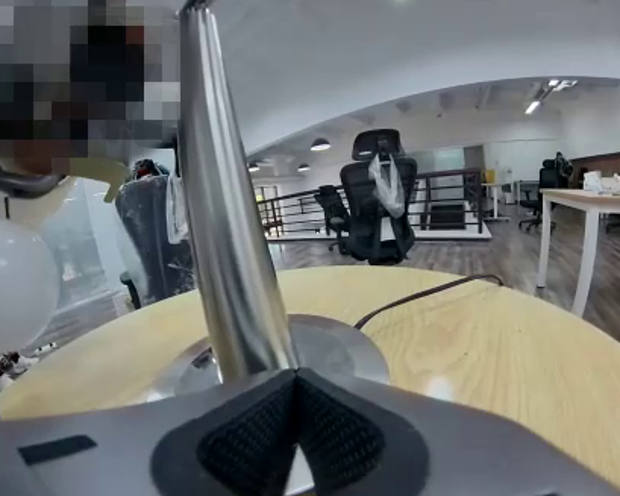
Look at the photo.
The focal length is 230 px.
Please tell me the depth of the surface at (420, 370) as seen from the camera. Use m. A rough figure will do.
0.15 metres

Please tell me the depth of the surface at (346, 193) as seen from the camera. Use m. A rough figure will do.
1.47 metres

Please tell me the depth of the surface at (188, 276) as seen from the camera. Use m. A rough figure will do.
0.86 metres

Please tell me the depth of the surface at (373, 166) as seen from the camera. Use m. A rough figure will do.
1.30 metres

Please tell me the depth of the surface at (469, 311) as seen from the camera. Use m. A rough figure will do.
0.21 metres

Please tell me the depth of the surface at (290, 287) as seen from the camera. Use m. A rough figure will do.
0.36 metres

